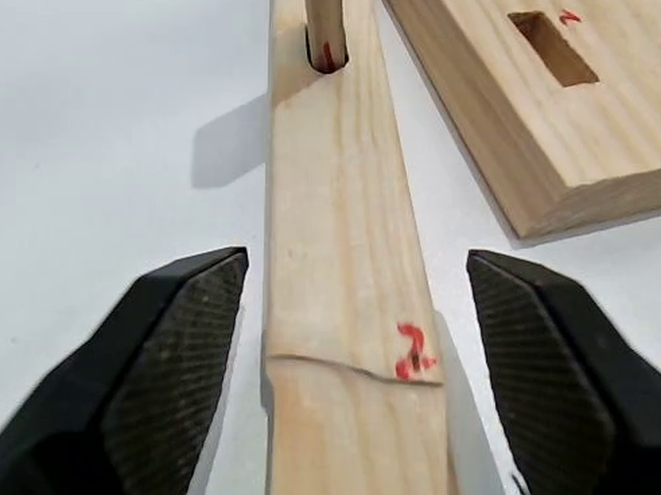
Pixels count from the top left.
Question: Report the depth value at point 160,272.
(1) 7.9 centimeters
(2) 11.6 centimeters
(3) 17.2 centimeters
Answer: 1

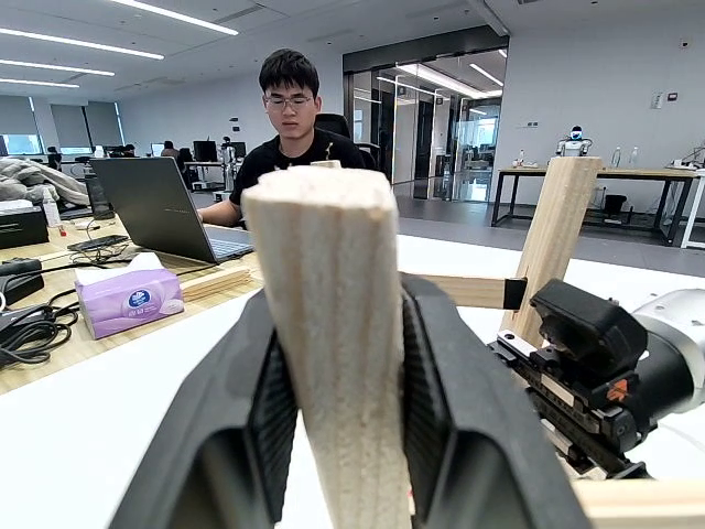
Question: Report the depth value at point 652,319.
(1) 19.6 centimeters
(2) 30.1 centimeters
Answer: 1

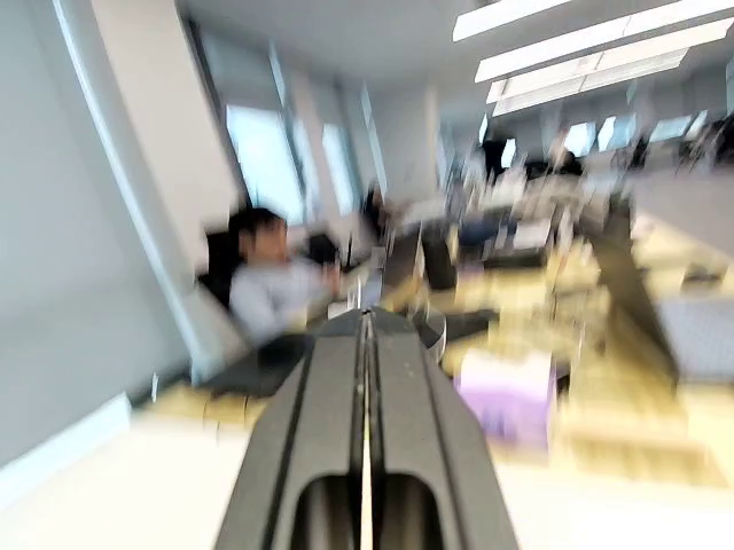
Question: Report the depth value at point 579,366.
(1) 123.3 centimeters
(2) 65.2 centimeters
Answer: 2

